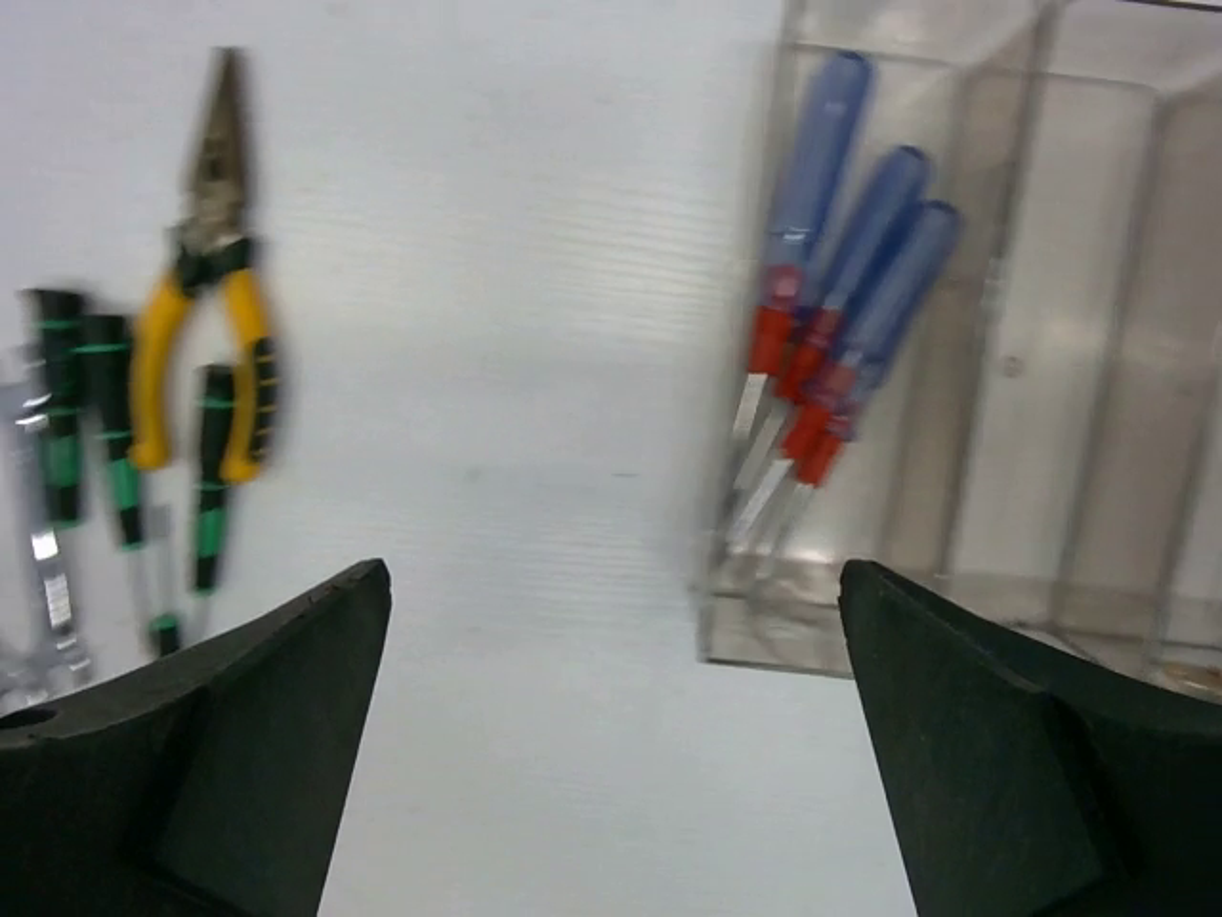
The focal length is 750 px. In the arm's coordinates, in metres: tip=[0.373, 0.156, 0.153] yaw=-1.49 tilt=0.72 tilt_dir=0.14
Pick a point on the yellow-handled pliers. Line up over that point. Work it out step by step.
Yellow-handled pliers: at (214, 243)
Where the gripper would land: (634, 469)
Error right in the picture ≈ -0.162 m
Error up in the picture ≈ 0.093 m
Picture right, in the arm's axes = (cos(yaw), sin(yaw)) = (cos(-1.49), sin(-1.49)) = (0.081, -0.997)
Picture up, in the arm's axes = (-sin(yaw), cos(yaw)) = (0.997, 0.081)
Move = error right · picture right + error up · picture up = -0.162 · (0.081, -0.997) + 0.093 · (0.997, 0.081) = (0.080, 0.169) m
New position = tip + move = (0.373, 0.156) + (0.080, 0.169) = (0.453, 0.325) m
Length of the move = √(0.080² + 0.169²) = 0.187 m
Lined up before moving (within 0.02 m)? 0.187 ≥ 0.02, so no
